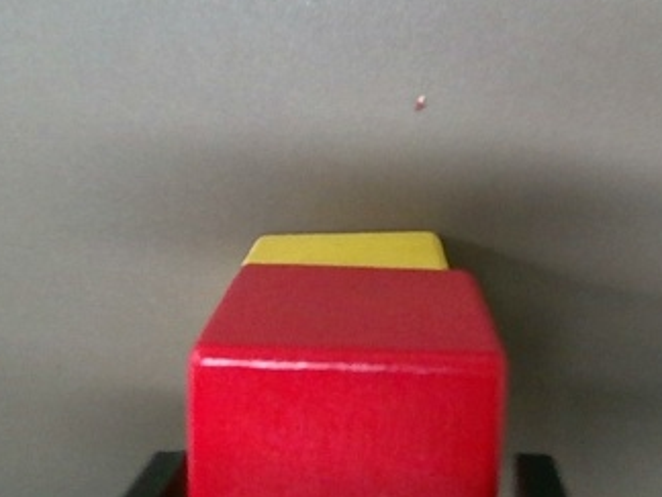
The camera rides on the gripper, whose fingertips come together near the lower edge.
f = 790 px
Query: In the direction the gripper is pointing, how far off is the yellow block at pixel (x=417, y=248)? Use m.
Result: 0.041m or so.
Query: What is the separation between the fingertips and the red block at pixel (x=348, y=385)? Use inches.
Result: Around 2.0in, I'd say.
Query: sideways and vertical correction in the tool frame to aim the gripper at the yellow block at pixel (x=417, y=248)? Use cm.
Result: It's 1.4cm to the right and 4.4cm up in the gripper's frame.
